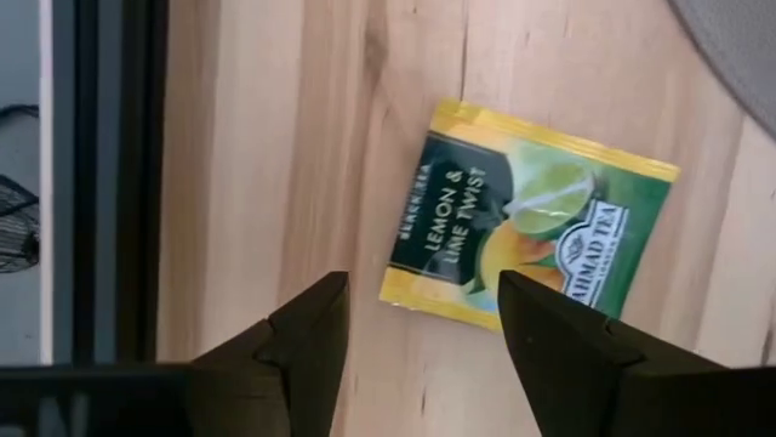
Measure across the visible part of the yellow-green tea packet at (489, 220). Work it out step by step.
Actual size ≈ 7.6 cm
Edge pixels: (409, 196), (637, 266)
Size in pixels = √((637 − 409)² + (266 − 196)²) = 239 px
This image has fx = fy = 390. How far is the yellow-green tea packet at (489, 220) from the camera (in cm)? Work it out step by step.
Distance = focal length × actual size ÷ size in pixels = 390 × 7.6 ÷ 239 = 12.4 cm
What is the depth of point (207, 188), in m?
0.127
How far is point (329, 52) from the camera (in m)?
0.120
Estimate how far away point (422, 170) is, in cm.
12.3
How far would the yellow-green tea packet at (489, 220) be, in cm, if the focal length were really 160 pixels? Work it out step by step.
Distance = focal length × actual size ÷ size in pixels = 160 × 7.6 ÷ 239 = 5.1 cm
